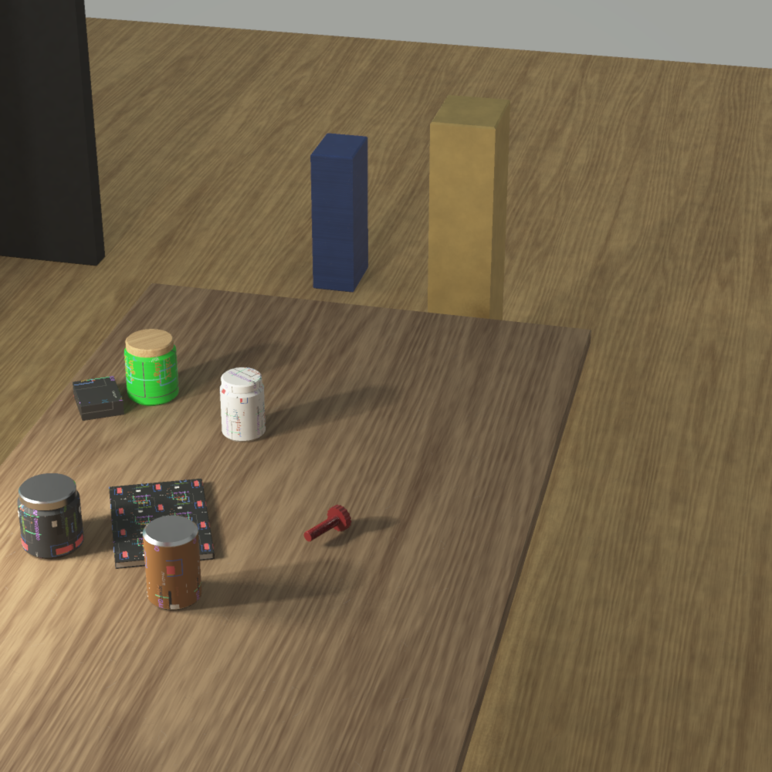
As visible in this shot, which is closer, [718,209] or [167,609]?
[167,609]

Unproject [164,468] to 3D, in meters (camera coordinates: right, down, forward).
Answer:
(-0.340, 0.126, 2.736)

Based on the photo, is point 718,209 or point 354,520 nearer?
point 354,520

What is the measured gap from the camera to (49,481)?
99.18 inches

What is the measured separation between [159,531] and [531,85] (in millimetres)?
4462

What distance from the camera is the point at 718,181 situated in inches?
225.96

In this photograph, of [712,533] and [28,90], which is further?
[28,90]

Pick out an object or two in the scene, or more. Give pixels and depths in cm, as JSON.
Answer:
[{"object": "jar", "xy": [242, 404], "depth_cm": 276.6}, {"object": "box", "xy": [98, 398], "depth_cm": 287.2}]

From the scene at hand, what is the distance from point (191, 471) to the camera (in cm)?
272.8

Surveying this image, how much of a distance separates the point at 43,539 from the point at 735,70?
479.6cm

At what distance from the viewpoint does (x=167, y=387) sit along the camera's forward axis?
2896 millimetres

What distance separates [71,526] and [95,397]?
41.1 centimetres

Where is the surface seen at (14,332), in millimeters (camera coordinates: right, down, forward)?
(-1001, -145, 4792)

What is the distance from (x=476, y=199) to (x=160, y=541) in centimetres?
192.9

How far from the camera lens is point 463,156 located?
4.065 meters

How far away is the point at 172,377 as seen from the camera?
2.899m

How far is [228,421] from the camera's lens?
279.0cm

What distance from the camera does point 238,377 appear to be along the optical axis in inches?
109.40
